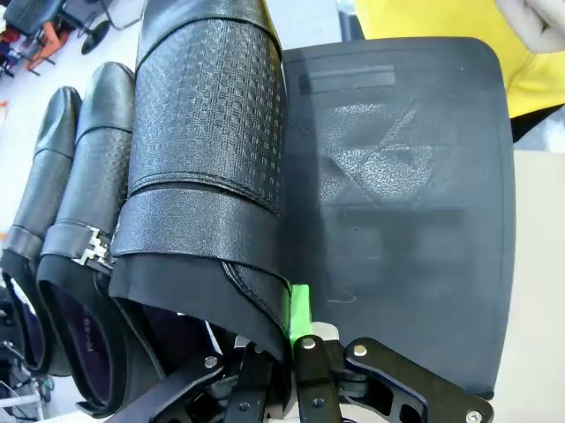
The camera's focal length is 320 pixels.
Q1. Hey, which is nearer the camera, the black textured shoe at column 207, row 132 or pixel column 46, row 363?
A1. black textured shoe at column 207, row 132

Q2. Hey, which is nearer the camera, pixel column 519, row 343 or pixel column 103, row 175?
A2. pixel column 103, row 175

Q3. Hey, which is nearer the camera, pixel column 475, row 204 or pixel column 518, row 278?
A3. pixel column 475, row 204

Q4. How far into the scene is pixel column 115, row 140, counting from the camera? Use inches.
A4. 7.8

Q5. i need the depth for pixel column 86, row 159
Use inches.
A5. 7.6

